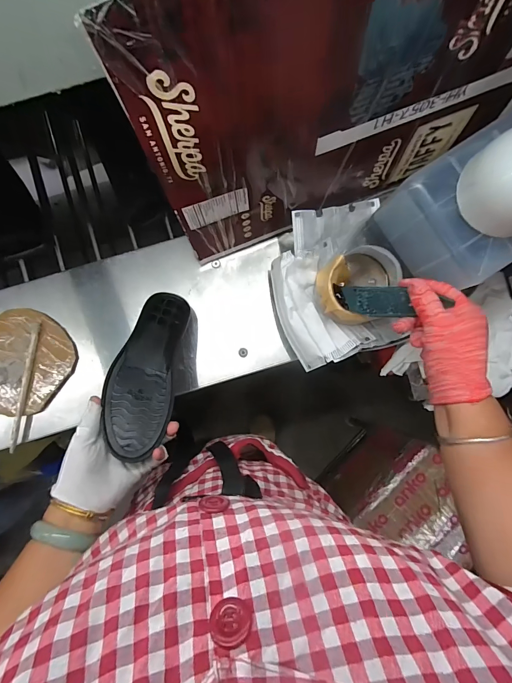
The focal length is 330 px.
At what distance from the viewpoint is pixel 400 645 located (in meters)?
0.171

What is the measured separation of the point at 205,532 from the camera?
22.4 centimetres

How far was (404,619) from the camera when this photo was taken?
0.182 metres

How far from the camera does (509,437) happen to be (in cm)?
31.1

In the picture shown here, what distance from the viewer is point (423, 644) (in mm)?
174

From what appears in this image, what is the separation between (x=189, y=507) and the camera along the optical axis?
9.80 inches

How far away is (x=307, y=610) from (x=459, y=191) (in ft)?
1.239

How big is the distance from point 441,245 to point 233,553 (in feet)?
1.140

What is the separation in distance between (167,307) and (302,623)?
0.381m

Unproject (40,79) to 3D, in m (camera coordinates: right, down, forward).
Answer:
(-0.171, -0.206, 0.259)

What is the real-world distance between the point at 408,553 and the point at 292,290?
0.332 metres

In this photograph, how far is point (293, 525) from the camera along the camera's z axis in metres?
0.225

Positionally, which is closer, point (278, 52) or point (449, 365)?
point (278, 52)

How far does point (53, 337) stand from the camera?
0.495m

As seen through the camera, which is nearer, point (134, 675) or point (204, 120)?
point (134, 675)

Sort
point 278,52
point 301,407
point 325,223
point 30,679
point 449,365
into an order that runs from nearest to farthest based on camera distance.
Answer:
point 30,679 < point 278,52 < point 449,365 < point 325,223 < point 301,407

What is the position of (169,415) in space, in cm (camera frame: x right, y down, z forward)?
(-10.5, 8.9, 38.6)

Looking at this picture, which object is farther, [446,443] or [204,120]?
[446,443]

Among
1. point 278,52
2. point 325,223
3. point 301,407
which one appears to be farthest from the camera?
point 301,407

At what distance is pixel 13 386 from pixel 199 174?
0.415 metres

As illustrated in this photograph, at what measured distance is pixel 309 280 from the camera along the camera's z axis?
19.12 inches

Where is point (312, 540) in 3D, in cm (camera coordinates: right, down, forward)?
(3.6, 13.1, 21.4)

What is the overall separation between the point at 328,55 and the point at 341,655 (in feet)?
1.347
